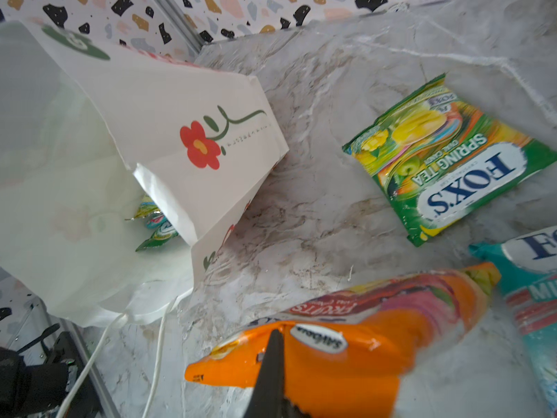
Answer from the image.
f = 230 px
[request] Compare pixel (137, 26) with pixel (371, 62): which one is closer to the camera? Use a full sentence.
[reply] Of pixel (137, 26) and pixel (371, 62), the shallower in depth is pixel (371, 62).
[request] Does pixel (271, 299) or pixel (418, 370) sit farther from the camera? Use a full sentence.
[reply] Of the two, pixel (271, 299) and pixel (418, 370), the farther is pixel (271, 299).
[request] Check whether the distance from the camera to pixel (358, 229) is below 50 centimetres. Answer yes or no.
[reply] Yes.
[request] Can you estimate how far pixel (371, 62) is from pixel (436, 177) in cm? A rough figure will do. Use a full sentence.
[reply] Measured in 3D, the distance from pixel (436, 177) to pixel (371, 62) is 23 centimetres.
